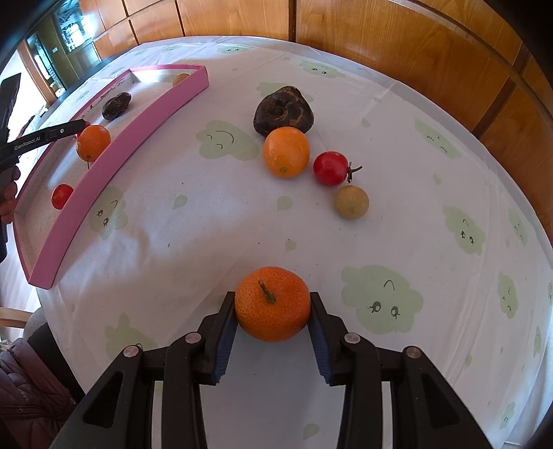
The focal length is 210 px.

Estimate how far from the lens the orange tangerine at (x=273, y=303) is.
91 millimeters
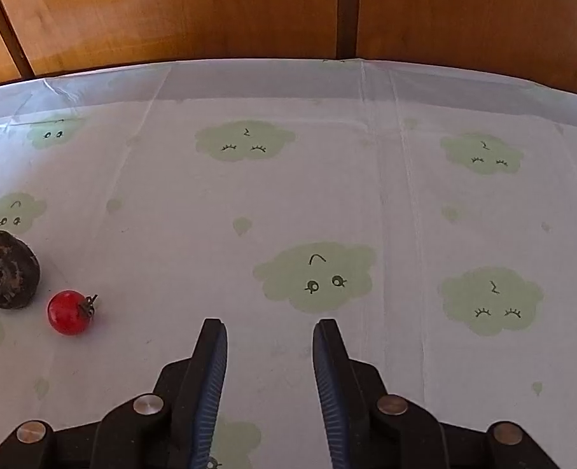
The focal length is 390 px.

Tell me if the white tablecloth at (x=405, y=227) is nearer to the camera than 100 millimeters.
nope
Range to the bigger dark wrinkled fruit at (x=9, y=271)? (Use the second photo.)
191 millimeters
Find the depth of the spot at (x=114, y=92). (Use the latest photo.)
321 millimeters
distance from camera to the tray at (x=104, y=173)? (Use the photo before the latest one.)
142 millimeters
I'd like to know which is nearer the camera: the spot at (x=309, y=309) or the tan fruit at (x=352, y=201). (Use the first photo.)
the spot at (x=309, y=309)
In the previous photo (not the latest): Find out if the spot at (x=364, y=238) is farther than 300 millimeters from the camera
nope
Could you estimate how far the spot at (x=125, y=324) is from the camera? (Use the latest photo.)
203 millimeters
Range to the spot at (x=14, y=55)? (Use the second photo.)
354 millimeters
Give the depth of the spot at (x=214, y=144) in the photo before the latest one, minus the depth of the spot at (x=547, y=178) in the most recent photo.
-87 millimeters
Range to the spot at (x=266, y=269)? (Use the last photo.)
222 millimeters
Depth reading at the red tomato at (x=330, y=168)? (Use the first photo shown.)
136 millimeters
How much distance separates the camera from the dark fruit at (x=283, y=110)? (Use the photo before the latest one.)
146 millimeters
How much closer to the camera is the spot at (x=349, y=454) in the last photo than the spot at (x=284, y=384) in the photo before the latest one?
35 millimeters
